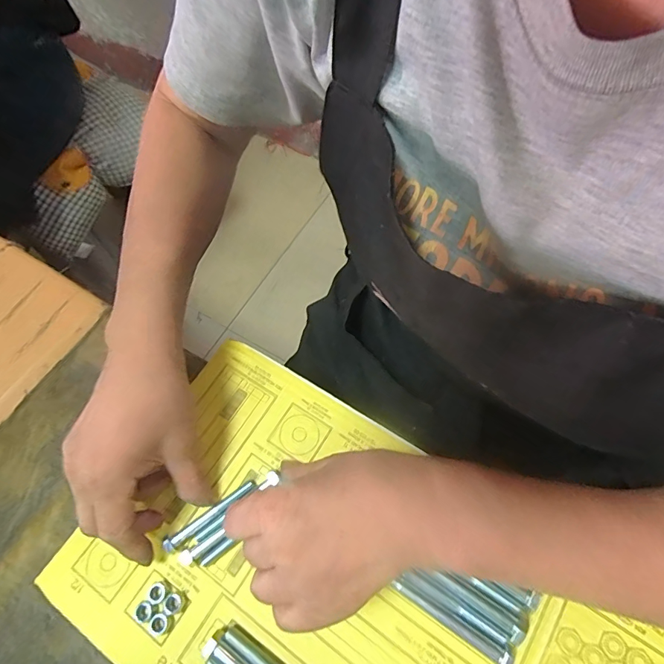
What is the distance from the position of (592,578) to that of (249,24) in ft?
1.09

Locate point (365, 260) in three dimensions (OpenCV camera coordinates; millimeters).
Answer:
(20, -44, 260)

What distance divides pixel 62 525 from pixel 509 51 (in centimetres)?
37.9

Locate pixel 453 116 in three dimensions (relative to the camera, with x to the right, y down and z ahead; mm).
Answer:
(52, -93, 182)

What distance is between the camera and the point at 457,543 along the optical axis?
20.2 centimetres

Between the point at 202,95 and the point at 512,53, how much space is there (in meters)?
0.21

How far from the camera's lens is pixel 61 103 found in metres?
0.79

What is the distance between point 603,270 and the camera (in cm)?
16.5

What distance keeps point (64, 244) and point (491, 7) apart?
3.001ft

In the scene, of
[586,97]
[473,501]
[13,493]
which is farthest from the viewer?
[13,493]

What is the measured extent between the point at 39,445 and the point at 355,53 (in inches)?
13.46

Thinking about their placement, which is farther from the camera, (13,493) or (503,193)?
(13,493)

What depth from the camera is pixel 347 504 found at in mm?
214

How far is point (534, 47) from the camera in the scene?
13.6 centimetres

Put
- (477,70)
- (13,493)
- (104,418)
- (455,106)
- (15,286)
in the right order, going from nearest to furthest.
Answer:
1. (477,70)
2. (455,106)
3. (104,418)
4. (13,493)
5. (15,286)

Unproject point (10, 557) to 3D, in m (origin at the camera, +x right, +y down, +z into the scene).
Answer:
(-0.221, 0.155, 0.290)

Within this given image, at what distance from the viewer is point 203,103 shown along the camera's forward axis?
0.29m

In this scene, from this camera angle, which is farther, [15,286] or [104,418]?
[15,286]

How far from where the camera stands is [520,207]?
0.569 feet

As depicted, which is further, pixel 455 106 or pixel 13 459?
pixel 13 459

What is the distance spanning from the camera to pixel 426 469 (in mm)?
220

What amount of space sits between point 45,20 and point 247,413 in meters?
0.82

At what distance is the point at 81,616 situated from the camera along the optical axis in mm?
276
